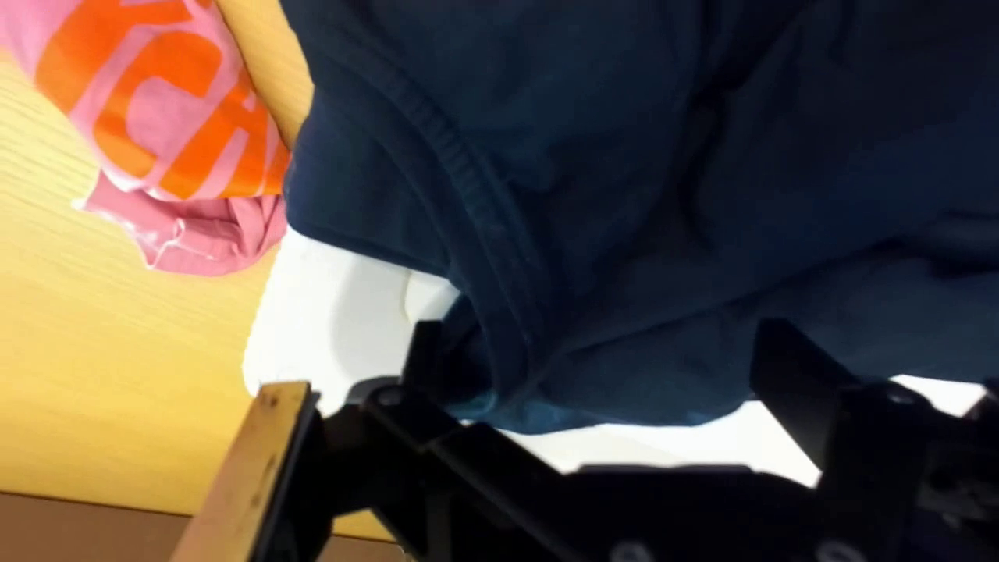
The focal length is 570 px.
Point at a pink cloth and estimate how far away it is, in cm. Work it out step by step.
Position in the image: (156, 148)
Edges: (93, 149), (245, 69)
Span in pixels = √((245 - 93)² + (149 - 69)²) = 172 px
True span ≈ 8.1 cm
Depth = focal length · true span / span in pixels = 570 · 8.1 / 172 = 26.8 cm
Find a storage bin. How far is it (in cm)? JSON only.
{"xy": [327, 313], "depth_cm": 20.2}
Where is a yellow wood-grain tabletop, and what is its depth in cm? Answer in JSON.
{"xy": [108, 374], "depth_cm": 38.8}
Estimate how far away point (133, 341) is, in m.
0.379
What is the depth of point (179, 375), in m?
0.391
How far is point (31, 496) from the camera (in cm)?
43.2
